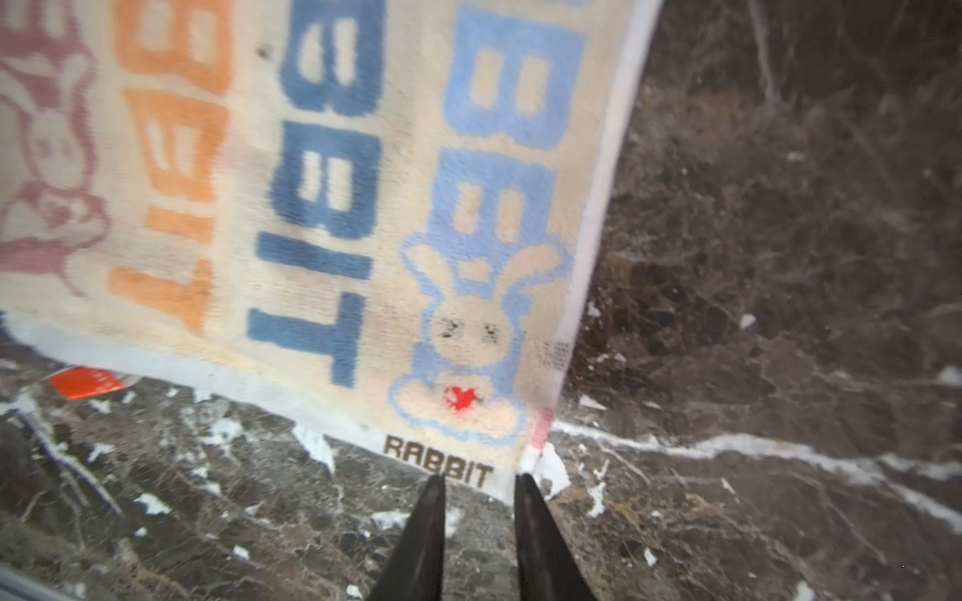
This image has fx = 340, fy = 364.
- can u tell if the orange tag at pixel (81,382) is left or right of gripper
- Left.
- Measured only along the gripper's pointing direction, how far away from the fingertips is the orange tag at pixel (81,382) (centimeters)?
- Approx. 5.3 centimeters.
